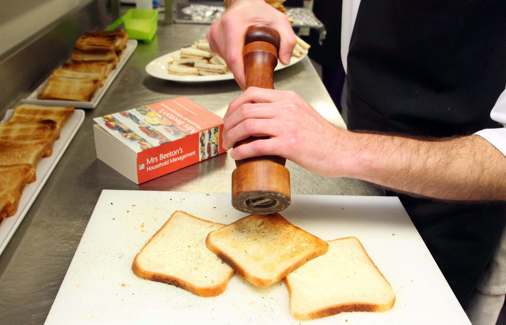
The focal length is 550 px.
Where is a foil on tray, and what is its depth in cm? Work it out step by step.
Pixel: (291, 12)
Opposite edges: (181, 9), (323, 23)
Apparent span = sqrt((323 - 181)^2 + (23 - 9)^2) = 143 px
True span: about 41.3 cm
Distance from the camera = focal length * true span / apparent span = 550 * 41.3 / 143 = 158.8 cm
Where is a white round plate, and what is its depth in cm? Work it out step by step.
Pixel: (164, 63)
Opposite edges: (146, 71), (305, 55)
Apparent span = sqrt((305 - 146)^2 + (71 - 55)^2) = 160 px
True span: about 32.6 cm
Distance from the camera = focal length * true span / apparent span = 550 * 32.6 / 160 = 112.1 cm
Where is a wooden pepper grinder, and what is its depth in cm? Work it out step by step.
Pixel: (263, 170)
Opposite edges: (260, 25), (260, 213)
Apparent span = 213 - 25 = 188 px
True span: about 21.7 cm
Distance from the camera = focal length * true span / apparent span = 550 * 21.7 / 188 = 63.5 cm
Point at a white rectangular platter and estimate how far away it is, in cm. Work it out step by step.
Pixel: (97, 93)
Opposite edges: (21, 102), (136, 46)
Apparent span = sqrt((136 - 21)^2 + (102 - 46)^2) = 128 px
True span: about 24.3 cm
Distance from the camera = focal length * true span / apparent span = 550 * 24.3 / 128 = 104.4 cm
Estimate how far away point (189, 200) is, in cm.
75.3
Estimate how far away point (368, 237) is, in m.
0.714
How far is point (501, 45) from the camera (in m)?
0.780
